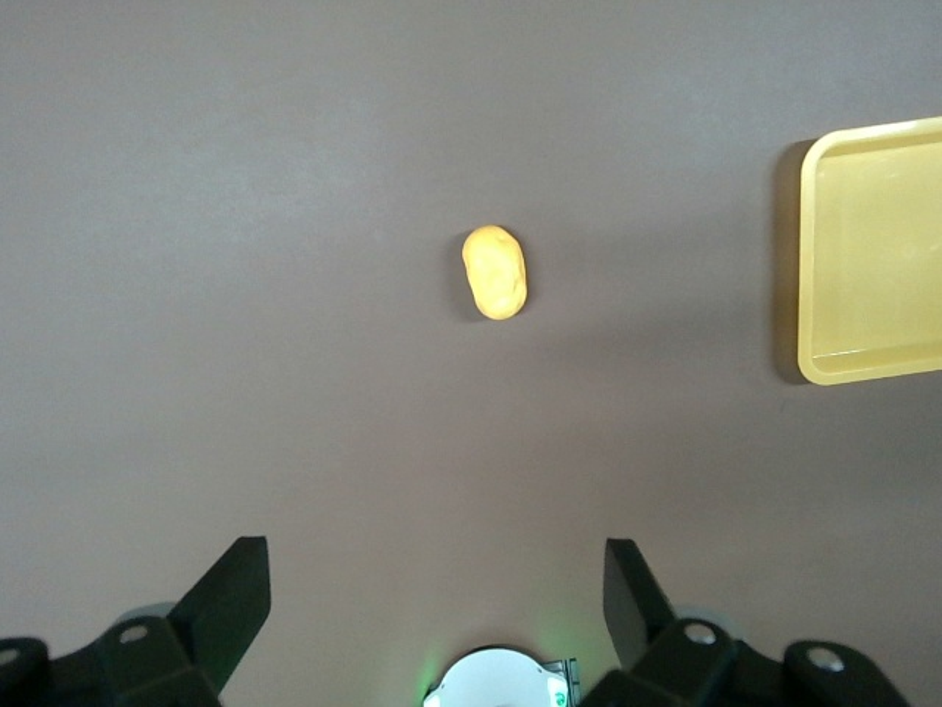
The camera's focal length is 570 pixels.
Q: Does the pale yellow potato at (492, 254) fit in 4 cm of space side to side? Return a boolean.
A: False
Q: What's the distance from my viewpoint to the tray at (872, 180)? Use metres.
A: 0.584 m
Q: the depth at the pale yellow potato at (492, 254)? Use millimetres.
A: 530 mm
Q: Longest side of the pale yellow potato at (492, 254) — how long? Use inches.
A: 3.5 in
